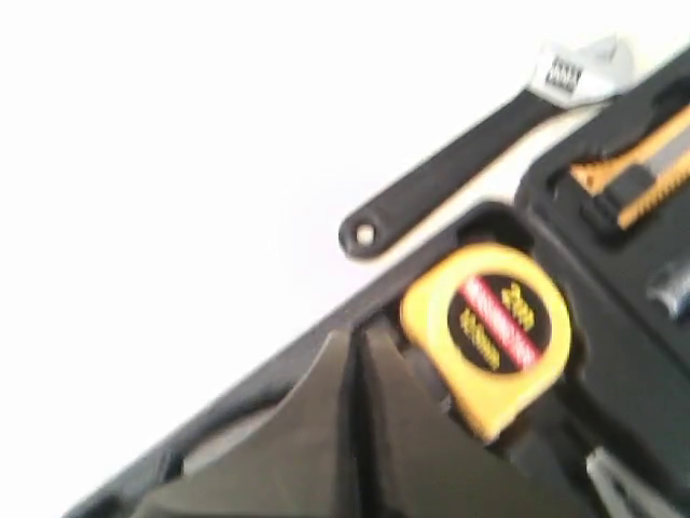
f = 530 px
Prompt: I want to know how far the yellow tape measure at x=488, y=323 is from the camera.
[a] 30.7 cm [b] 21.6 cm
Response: [b]

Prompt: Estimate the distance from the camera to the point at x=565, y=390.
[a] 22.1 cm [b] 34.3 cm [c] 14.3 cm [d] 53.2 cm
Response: [a]

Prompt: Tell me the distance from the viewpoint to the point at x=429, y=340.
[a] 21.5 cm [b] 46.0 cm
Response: [a]

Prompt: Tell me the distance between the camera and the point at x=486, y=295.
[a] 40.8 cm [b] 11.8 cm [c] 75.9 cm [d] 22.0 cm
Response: [d]

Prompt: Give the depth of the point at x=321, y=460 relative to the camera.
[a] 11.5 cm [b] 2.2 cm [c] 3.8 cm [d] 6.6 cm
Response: [d]

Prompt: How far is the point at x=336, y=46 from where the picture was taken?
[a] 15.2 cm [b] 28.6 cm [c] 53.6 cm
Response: [b]

